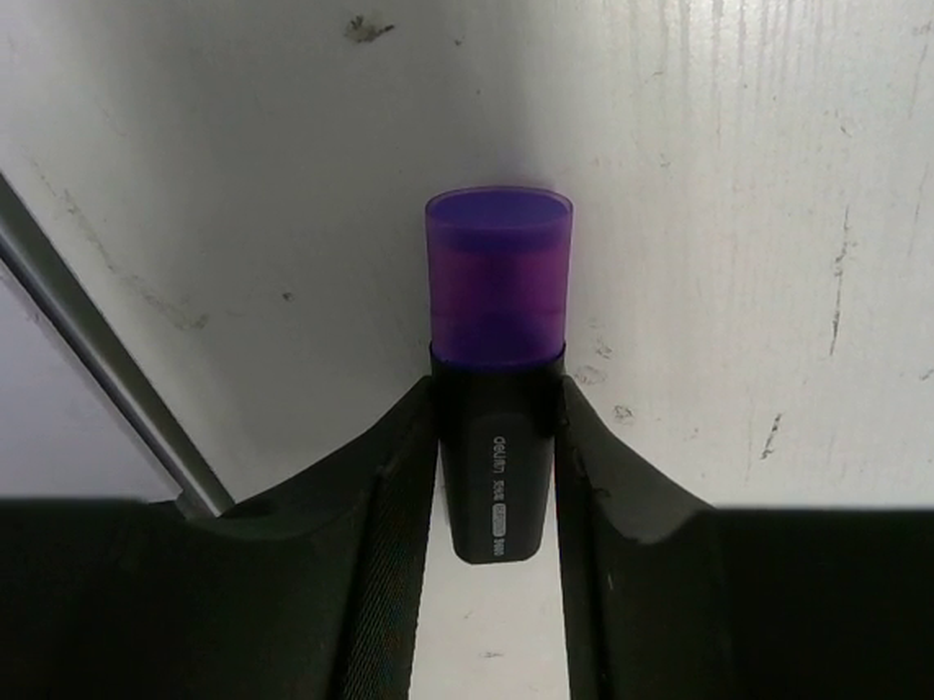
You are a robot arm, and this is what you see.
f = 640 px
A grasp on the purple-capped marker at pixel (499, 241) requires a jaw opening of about 3 centimeters.
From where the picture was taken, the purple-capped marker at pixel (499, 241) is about 11 centimeters away.
